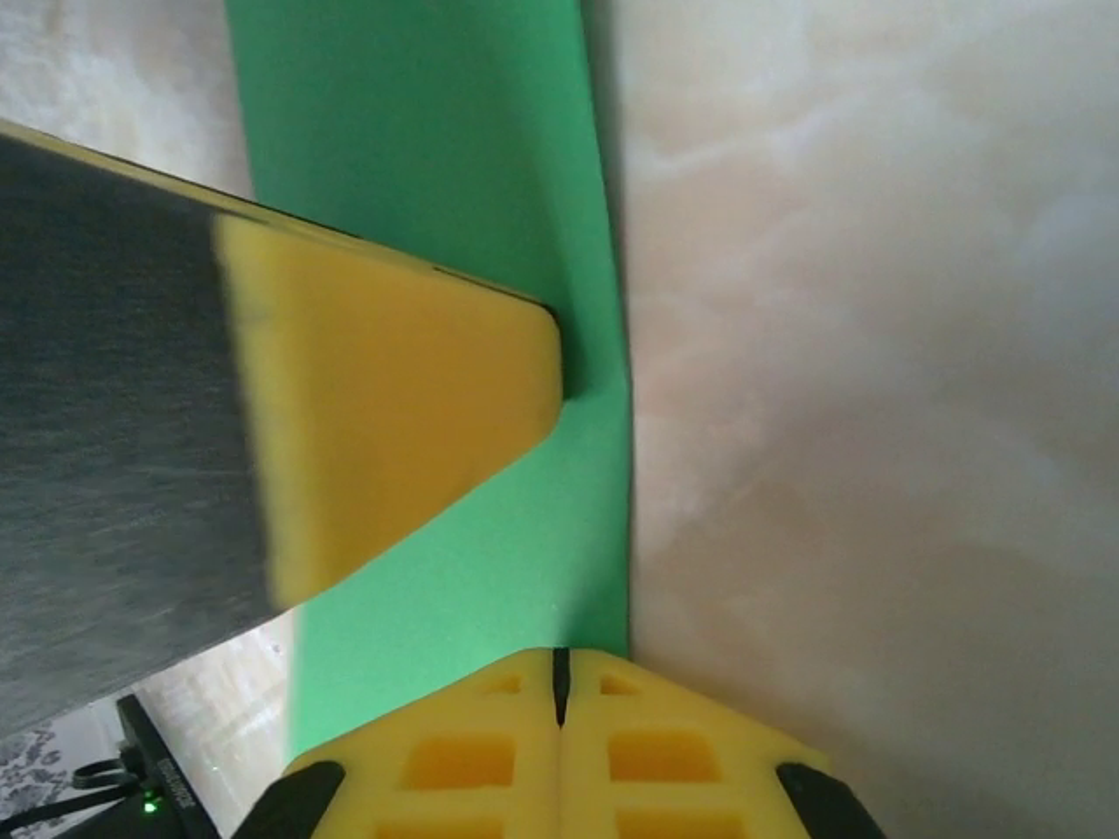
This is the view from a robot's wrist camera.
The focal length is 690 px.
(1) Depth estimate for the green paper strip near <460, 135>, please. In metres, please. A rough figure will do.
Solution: 0.09
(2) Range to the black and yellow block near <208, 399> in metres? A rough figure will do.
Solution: 0.06
